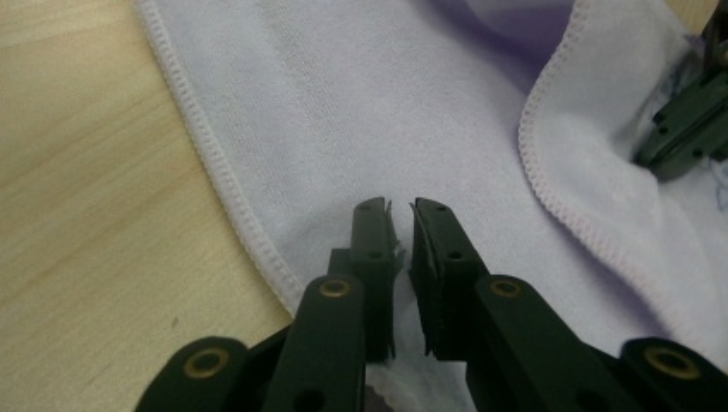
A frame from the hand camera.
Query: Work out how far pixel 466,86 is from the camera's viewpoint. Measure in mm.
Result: 167 mm
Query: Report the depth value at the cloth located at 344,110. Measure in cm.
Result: 13.5 cm
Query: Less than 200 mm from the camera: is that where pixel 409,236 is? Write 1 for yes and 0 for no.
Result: 1
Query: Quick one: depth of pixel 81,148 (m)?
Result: 0.111 m
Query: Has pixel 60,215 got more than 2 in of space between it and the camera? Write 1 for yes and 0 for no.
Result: 1
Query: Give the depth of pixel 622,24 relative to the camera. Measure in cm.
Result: 13.0 cm
